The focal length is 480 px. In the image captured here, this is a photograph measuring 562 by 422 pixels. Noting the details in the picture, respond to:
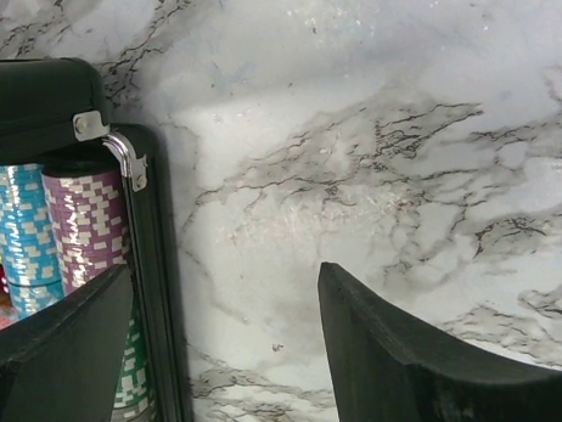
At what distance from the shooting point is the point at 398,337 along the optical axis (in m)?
0.09

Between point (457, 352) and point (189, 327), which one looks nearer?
point (457, 352)

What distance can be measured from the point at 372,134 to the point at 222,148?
7.1 centimetres

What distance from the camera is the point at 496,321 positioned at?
0.689ft

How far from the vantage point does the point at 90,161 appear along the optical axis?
0.21 meters

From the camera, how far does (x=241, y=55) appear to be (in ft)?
0.68

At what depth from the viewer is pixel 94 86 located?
18.3cm

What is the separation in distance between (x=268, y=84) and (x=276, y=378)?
16.1 centimetres

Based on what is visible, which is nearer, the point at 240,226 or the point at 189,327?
the point at 240,226

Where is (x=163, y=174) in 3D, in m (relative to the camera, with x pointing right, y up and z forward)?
(-0.061, 0.019, 0.243)

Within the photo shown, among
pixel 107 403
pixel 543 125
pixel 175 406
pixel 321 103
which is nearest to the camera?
pixel 107 403

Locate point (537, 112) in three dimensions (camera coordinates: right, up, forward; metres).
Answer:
(0.091, 0.035, 0.176)

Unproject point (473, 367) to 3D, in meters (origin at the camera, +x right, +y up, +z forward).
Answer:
(0.027, -0.022, 0.070)

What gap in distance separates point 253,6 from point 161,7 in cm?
4.6

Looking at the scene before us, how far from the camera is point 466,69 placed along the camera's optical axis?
0.588 feet

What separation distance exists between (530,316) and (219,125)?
0.16m

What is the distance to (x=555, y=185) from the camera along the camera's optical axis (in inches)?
7.20

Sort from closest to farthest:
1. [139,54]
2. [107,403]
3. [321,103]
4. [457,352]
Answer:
1. [457,352]
2. [107,403]
3. [321,103]
4. [139,54]

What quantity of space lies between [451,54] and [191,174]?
129mm

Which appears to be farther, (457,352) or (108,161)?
(108,161)

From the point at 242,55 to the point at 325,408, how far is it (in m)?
0.19

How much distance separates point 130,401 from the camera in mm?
259

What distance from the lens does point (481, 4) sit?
170mm
